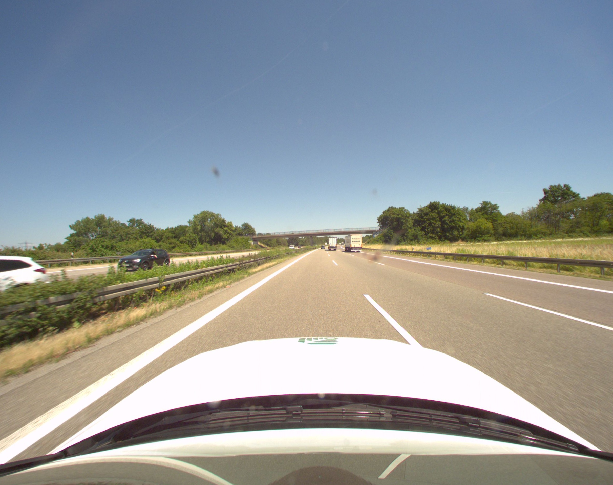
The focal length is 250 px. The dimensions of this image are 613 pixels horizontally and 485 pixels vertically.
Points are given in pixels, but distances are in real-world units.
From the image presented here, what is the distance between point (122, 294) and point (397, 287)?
26.5 feet

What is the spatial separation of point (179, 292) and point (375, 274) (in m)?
9.00

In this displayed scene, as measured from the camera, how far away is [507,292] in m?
7.41

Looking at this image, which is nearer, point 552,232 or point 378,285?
point 378,285

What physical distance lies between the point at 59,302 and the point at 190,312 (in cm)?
226

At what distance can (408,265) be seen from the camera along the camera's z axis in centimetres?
1749

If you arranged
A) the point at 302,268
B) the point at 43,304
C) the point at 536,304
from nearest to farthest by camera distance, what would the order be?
the point at 43,304
the point at 536,304
the point at 302,268

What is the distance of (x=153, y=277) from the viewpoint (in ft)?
23.9

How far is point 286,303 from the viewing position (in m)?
6.57

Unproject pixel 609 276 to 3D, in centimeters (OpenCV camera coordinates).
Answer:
(1354, 149, 1048)

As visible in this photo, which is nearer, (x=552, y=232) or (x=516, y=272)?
(x=516, y=272)

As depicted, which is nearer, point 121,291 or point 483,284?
point 121,291

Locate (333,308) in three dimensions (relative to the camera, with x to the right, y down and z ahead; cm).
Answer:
(66, 158, 598)

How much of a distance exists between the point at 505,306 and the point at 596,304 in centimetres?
233

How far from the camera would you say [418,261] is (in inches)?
866

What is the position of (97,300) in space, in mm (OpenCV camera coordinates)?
(-4538, 1238, 5492)

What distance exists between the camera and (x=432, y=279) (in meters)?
10.4

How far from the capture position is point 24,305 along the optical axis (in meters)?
4.18

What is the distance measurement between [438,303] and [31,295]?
27.6 feet

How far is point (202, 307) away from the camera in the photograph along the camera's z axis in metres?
6.33

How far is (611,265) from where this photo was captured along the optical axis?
33.0ft

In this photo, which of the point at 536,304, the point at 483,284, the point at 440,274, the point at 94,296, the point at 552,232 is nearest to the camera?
the point at 94,296

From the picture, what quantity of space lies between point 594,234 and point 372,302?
10954 centimetres
